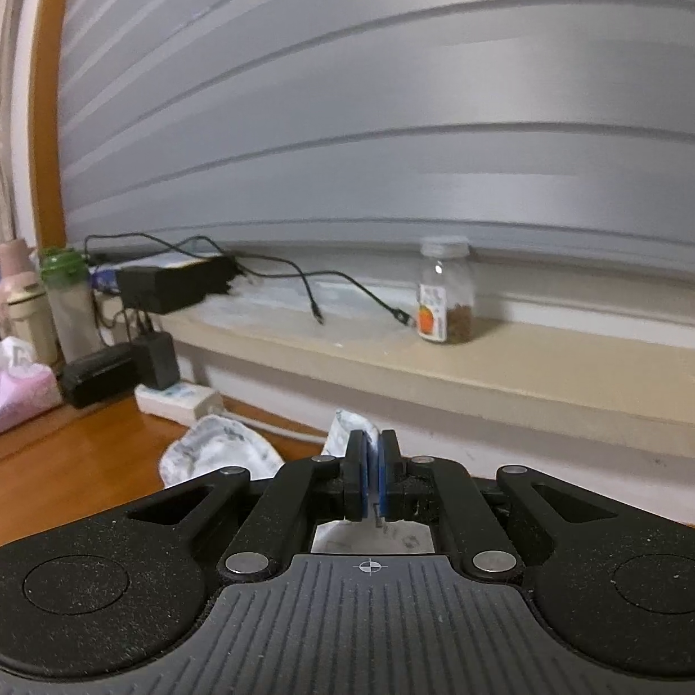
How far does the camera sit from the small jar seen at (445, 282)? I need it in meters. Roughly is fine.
About 0.34 m.

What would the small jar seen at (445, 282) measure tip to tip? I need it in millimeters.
About 86 mm.

